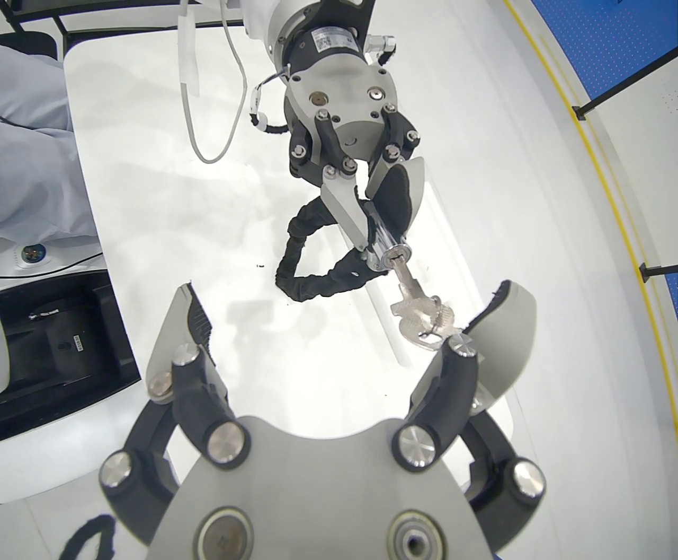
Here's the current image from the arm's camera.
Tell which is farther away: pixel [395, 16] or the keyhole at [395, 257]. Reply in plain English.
When pixel [395, 16] and the keyhole at [395, 257] are compared by camera distance, the farther is pixel [395, 16].
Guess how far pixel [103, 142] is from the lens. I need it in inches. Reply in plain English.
The range from the camera to pixel [103, 142] is 14.9 inches.
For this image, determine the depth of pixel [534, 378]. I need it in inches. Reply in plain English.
From the lens, pixel [534, 378] is about 52.0 inches away.
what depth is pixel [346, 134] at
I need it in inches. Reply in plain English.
Measured from the camera, pixel [346, 134] is 6.8 inches away.
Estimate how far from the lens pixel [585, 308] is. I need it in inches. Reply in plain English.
From the lens, pixel [585, 308] is about 61.3 inches away.
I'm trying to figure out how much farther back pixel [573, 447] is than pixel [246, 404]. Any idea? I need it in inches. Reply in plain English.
Subtracting the depth of pixel [246, 404] from that of pixel [573, 447] gives 37.5 inches.
